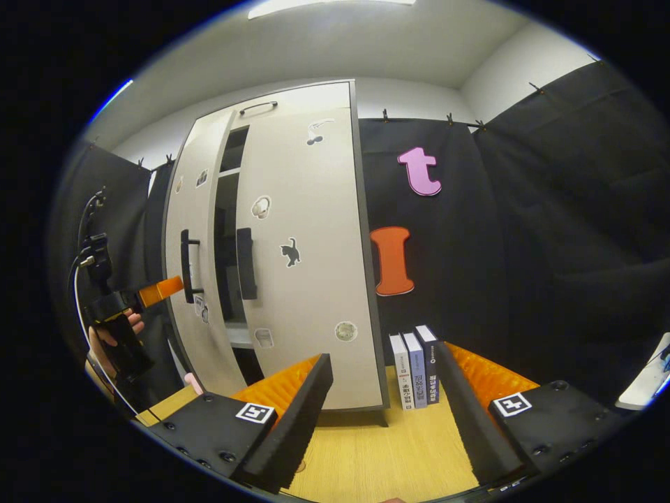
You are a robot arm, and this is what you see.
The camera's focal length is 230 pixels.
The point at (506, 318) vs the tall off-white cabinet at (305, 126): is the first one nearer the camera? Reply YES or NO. NO
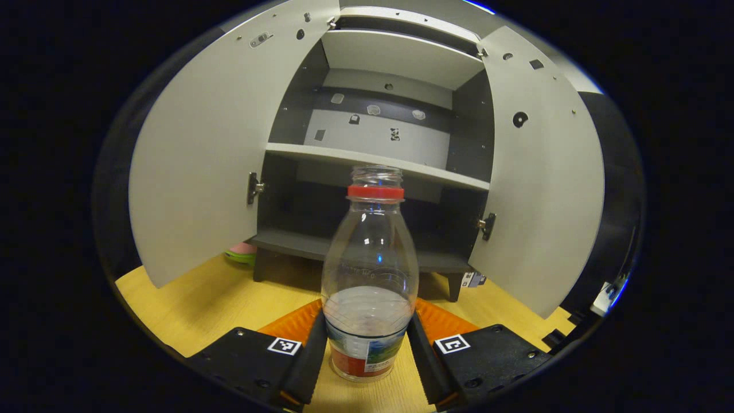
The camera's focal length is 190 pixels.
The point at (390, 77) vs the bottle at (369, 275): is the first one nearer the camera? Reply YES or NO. NO
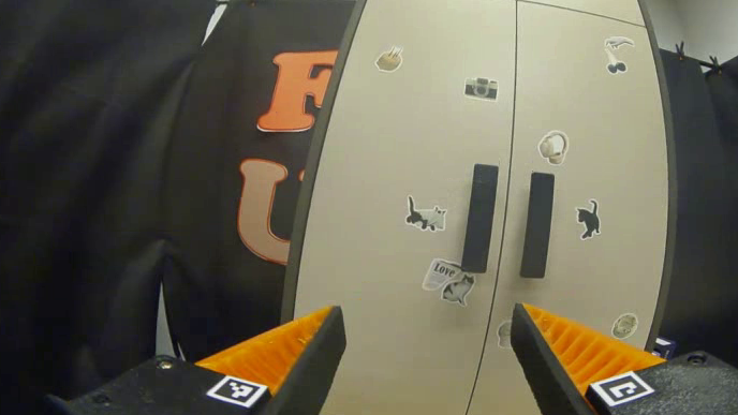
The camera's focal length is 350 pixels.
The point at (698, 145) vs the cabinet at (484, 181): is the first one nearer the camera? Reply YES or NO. NO
